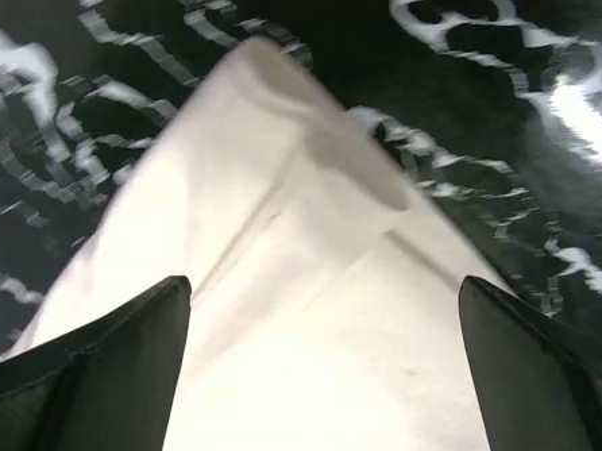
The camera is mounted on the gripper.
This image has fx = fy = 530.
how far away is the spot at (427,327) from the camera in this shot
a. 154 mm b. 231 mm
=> b
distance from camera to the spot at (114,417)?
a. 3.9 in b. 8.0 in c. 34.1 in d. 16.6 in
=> a
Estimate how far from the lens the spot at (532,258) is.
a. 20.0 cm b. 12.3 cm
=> a
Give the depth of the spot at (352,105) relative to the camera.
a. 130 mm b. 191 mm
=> b
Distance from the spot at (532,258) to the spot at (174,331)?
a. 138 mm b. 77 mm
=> a
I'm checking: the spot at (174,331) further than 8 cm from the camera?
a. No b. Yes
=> b
